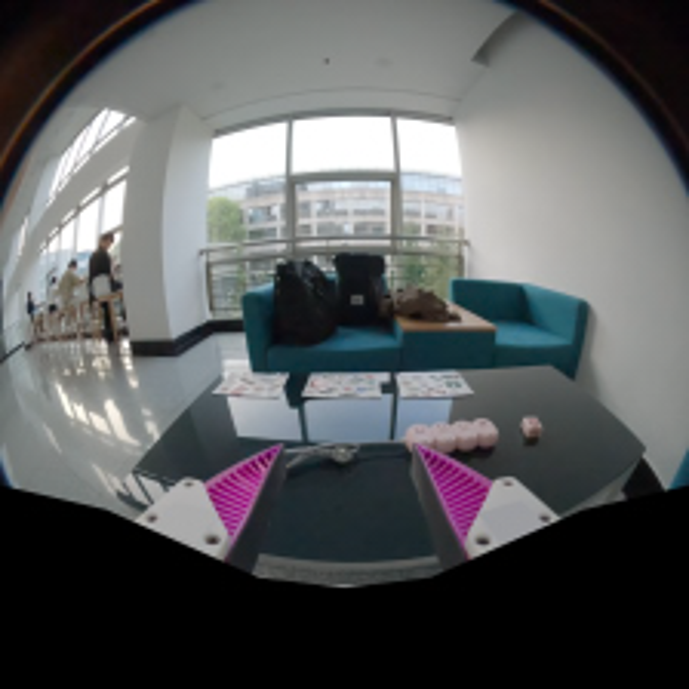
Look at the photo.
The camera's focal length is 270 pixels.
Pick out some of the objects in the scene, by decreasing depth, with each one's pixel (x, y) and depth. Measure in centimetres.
1. black backpack: [358, 275]; 154.7 cm
2. teal sofa: [536, 324]; 150.8 cm
3. brown bag: [419, 302]; 120.3 cm
4. black backpack: [306, 309]; 117.7 cm
5. teal sofa: [352, 349]; 116.5 cm
6. printed paper sheet: [235, 382]; 78.1 cm
7. printed paper sheet: [410, 382]; 76.0 cm
8. printed paper sheet: [330, 386]; 75.9 cm
9. pink cube: [413, 435]; 48.1 cm
10. pink cube: [444, 438]; 46.6 cm
11. pink cube: [465, 435]; 46.6 cm
12. pink cube: [530, 429]; 46.0 cm
13. pink cube: [487, 435]; 45.4 cm

